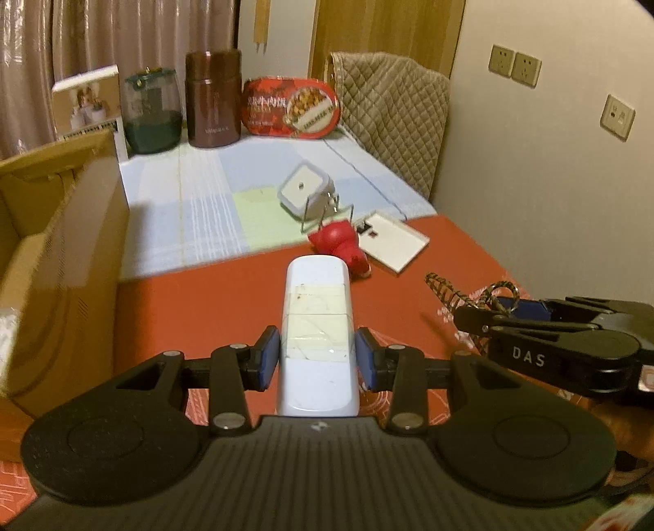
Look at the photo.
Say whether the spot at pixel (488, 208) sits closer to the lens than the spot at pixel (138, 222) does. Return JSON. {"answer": false}
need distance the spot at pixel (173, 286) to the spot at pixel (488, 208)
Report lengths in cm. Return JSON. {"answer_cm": 89.8}
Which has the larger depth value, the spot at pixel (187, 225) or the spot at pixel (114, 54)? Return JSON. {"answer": "spot at pixel (114, 54)"}
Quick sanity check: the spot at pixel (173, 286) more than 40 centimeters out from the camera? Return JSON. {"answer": false}
